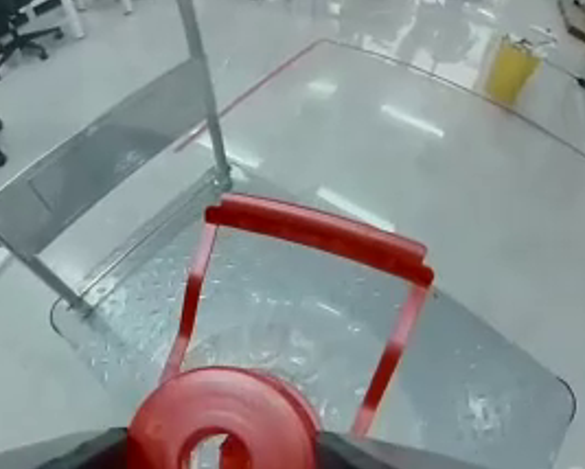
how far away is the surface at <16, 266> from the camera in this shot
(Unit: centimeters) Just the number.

87.0

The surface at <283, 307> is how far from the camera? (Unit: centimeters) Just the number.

66.3

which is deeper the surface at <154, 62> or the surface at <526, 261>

surface at <154, 62>

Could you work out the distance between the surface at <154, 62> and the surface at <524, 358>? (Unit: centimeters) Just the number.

206.0

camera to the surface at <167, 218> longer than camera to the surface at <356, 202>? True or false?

false

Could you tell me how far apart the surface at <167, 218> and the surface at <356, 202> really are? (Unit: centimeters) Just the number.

61.8

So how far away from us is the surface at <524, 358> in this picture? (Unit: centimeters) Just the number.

64.1

